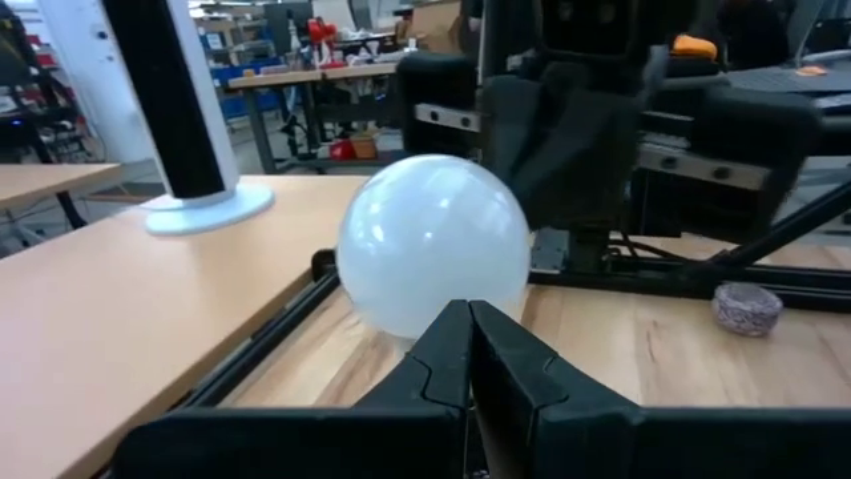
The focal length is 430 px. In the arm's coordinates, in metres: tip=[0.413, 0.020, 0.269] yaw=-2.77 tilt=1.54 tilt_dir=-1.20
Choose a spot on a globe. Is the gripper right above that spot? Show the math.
Globe: pixel (432, 248)
Where the gripper would land: below the picture
Offset right in the picture ≈ -0.008 m
Offset up in the picture ≈ 0.014 m
Picture right, in the arm's axes = (cos(yaw), sin(yaw)) = (cos(-2.77), sin(-2.77)) = (-0.932, -0.363)
Picture up, in the arm's axes = (-sin(yaw), cos(yaw)) = (0.363, -0.932)
Move = offset right * picture right + offset up * picture up = -0.008 * (-0.932, -0.363) + 0.014 * (0.363, -0.932) = (0.013, -0.010) m
Goal = tip + move = (0.413, 0.020) + (0.013, -0.010) = (0.426, 0.010) m
Distance to move = sqrt(0.013^2 + (-0.010)^2) = 0.016 m
Lined up (within 0.02 m)? 0.016 < 0.02, so yes
